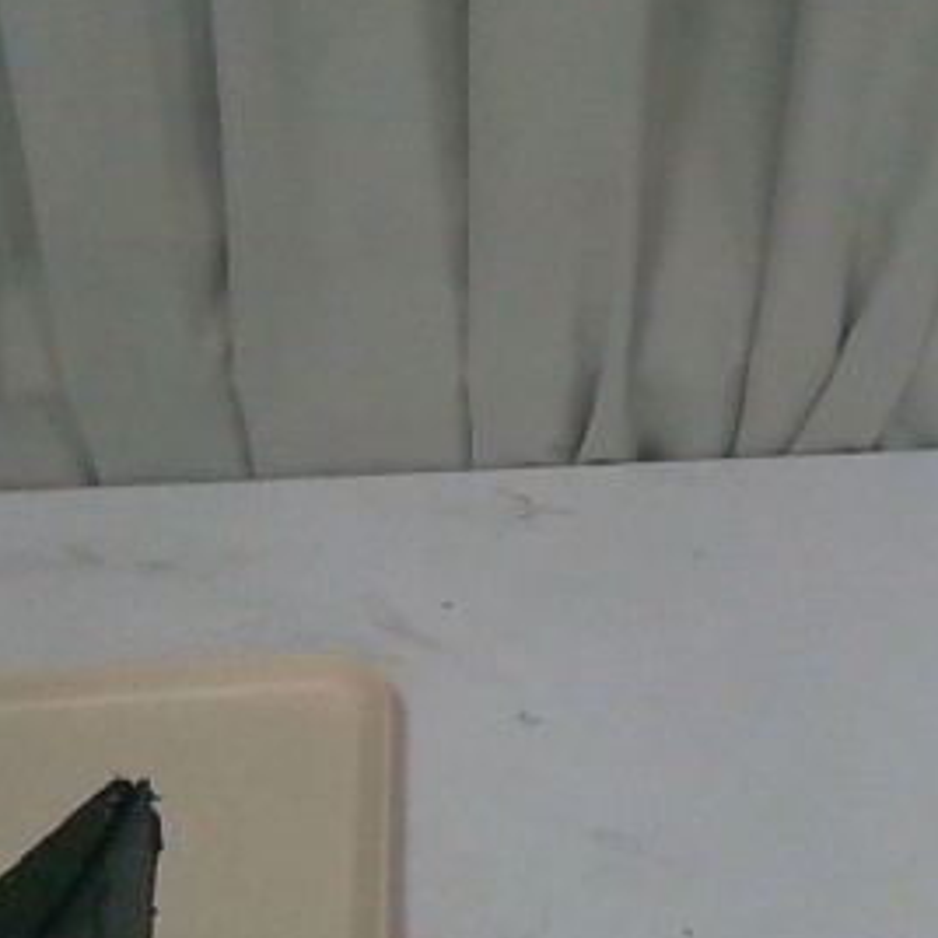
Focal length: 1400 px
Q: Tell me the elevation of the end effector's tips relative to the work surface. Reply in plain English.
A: The tips are 10.4 inches up.
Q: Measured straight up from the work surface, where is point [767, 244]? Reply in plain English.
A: It's 4.5 inches up.
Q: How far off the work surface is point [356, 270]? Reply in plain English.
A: Its height is 4.4 inches.
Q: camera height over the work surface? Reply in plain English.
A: The camera is at 13.2 inches.
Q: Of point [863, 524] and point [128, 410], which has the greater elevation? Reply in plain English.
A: It's point [128, 410].
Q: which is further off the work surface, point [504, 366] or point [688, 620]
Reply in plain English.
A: It's point [504, 366].
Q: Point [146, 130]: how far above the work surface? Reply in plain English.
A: Its height is 7.0 inches.
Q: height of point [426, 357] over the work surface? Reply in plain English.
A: Its height is 2.7 inches.
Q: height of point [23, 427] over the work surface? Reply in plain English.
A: Its height is 1.5 inches.
